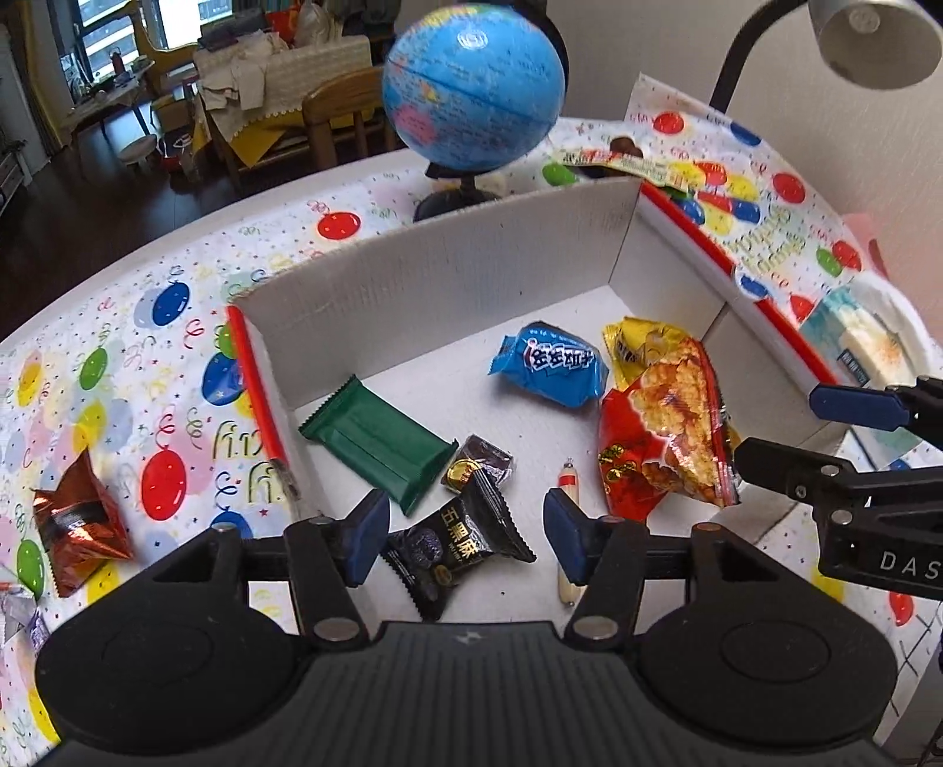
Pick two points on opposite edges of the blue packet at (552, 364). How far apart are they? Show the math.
Physical size ≈ 4.4 cm
Edge pixels: (539, 396), (567, 332)
Apparent size = √((567 − 539)² + (396 − 332)²) = 70 px
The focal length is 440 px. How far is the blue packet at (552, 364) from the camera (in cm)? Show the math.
Distance from the camera = focal length × physical size / apparent size = 440 × 4.4 / 70 = 27.7 cm
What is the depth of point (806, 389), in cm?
20.8
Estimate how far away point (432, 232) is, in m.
0.233
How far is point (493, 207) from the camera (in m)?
0.238
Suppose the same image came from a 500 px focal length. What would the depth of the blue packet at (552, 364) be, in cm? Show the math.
Distance from the camera = focal length × physical size / apparent size = 500 × 4.4 / 70 = 31.4 cm
